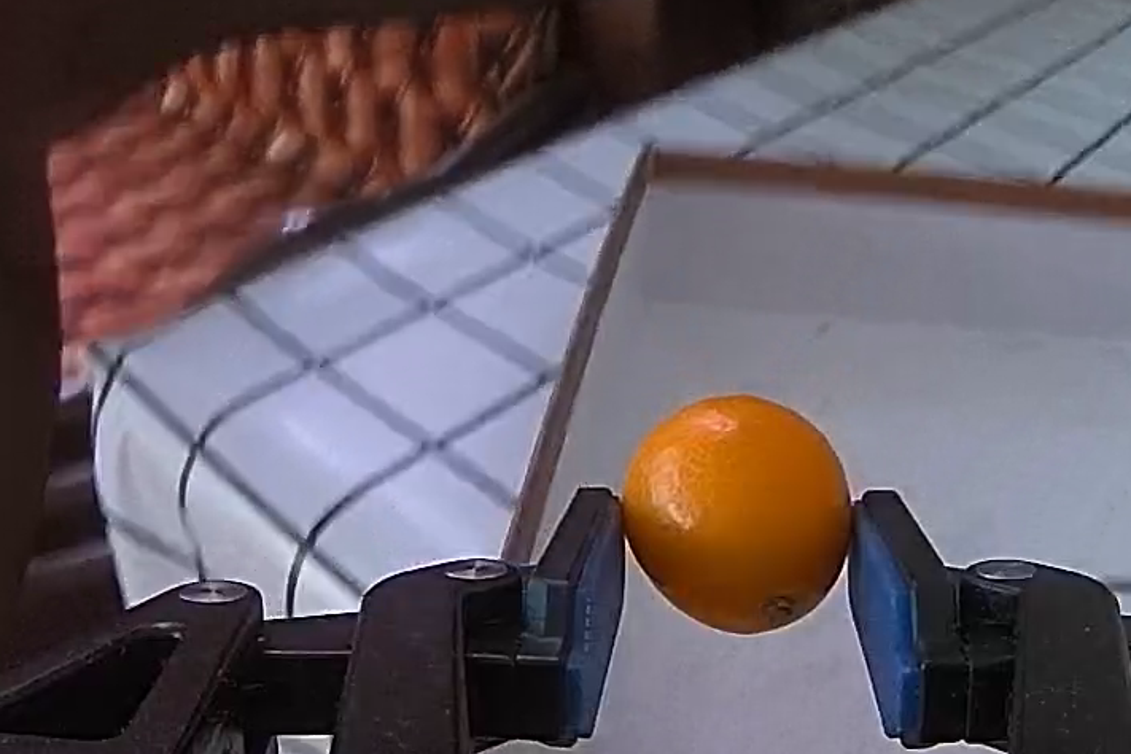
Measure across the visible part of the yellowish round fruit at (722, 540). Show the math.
Actual size ~ 2.9 cm
Edge pixels: (686, 613), (788, 409)
Apparent size = sqrt((788 - 686)**2 + (613 - 409)**2) = 228 px
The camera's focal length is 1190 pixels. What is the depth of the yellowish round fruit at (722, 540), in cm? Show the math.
Distance = focal length * actual size / apparent size = 1190 * 2.9 / 228 = 15.1 cm
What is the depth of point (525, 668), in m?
0.097
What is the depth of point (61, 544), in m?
0.386
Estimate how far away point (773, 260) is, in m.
0.312
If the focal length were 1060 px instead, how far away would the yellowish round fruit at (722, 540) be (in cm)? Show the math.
Distance = focal length * actual size / apparent size = 1060 * 2.9 / 228 = 13.5 cm
